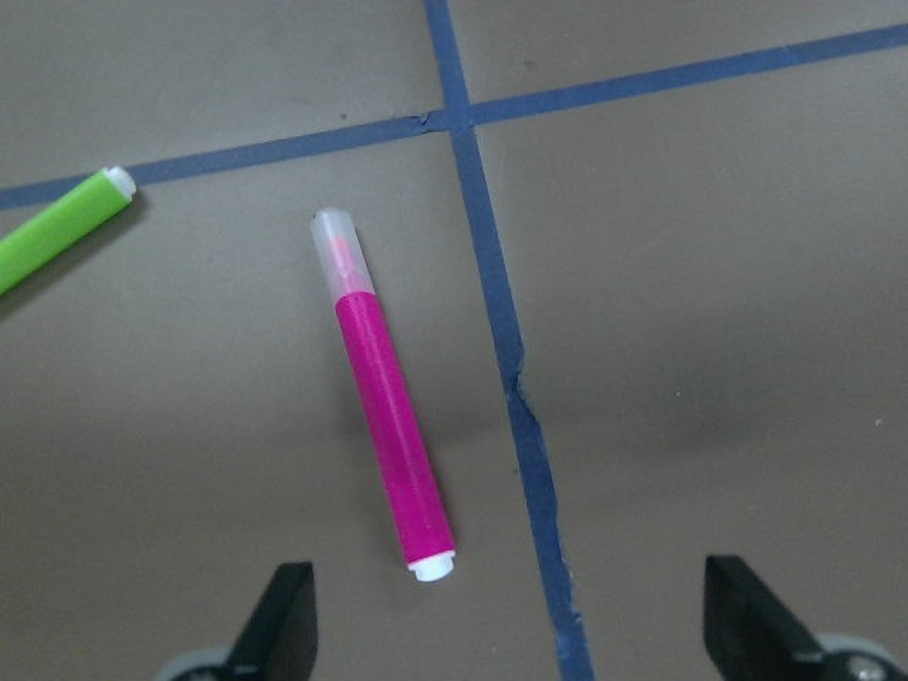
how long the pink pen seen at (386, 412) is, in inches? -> 5.4 inches
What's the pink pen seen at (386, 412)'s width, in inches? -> 0.6 inches
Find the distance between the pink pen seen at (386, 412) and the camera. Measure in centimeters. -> 21.0 centimeters
